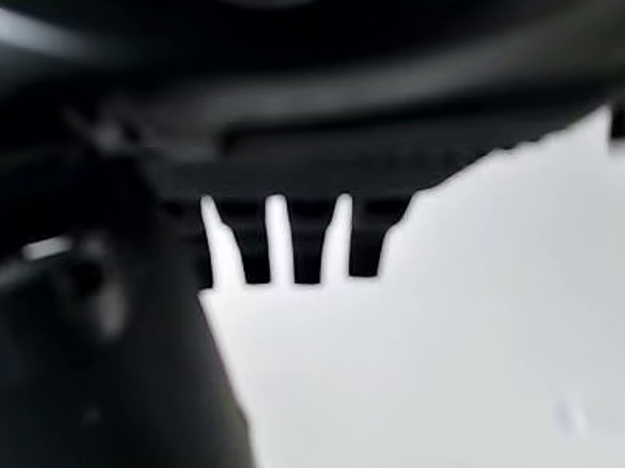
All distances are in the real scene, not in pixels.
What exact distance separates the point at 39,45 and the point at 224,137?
0.72 inches

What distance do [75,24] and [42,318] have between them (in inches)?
1.17

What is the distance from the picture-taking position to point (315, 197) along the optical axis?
0.074 meters

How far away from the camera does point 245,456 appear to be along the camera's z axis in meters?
0.073

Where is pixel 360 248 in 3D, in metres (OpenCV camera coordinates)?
(0.019, 0.006, 0.190)

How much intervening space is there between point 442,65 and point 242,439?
0.198 ft

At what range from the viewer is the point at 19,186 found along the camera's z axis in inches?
2.04

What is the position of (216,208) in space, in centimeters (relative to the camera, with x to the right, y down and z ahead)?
(-2.3, -0.6, 11.2)

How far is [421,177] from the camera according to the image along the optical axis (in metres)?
0.067

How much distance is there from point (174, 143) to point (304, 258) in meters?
0.115

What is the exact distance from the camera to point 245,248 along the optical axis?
0.142m

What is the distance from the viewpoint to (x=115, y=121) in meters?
0.050

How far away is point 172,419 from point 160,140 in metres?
0.036

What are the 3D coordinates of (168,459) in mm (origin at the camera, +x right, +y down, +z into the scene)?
(-19, 30, 60)

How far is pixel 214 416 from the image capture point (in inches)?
2.62

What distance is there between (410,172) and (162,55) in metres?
0.035

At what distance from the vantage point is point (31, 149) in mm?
50

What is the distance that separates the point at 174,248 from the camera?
63mm
